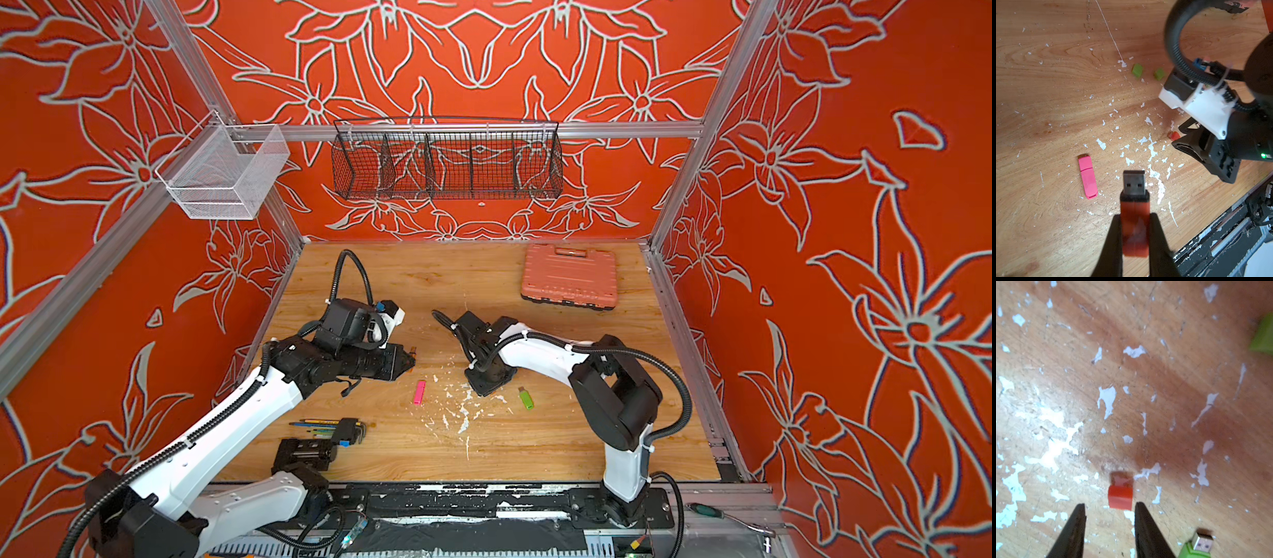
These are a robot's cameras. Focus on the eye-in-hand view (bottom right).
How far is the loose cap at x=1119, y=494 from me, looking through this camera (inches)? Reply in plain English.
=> It's about 4 inches away.
